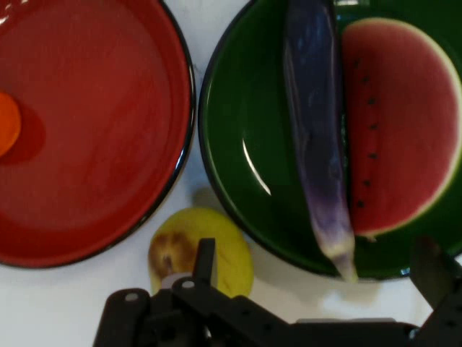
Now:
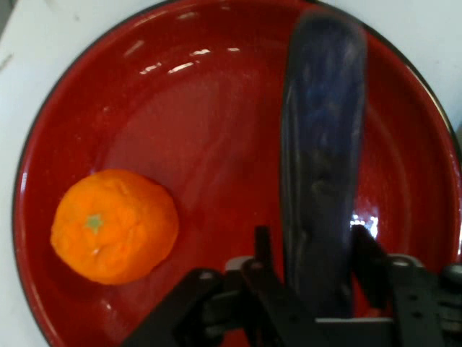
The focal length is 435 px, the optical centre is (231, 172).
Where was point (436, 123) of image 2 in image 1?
[174, 44]
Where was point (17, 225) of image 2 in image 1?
out of view
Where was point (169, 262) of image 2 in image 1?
[9, 156]
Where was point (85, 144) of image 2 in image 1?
out of view
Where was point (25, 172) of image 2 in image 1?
out of view
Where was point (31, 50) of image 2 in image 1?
out of view
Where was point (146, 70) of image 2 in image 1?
out of view
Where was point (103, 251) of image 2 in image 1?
out of view
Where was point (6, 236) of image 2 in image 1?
out of view
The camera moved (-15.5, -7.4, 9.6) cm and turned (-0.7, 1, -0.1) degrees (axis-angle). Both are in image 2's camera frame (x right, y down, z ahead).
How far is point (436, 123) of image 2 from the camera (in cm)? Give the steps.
Same point in image 1: (174, 44)
Lens distortion: small
Without the rotation = (174, 44) rotated by (0.7, -1, 0.1) degrees = (166, 38)
Shift in x = 166 − 436 = -270 px
Pixels from centre = 166 − 231 = -65 px
Depth = (focal length × move right − pixels from centre × move ahead) ÷ shift = (435 × (-15.5) − (-65) × 9.6) ÷ (-270) = (-6742.5 − (-624)) ÷ (-270) = -6118.5 ÷ (-270) = 22.7 cm
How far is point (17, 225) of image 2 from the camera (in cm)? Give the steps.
Same point in image 1: out of view, so can't triangulate
Estimated depth ≈ 23.3 cm
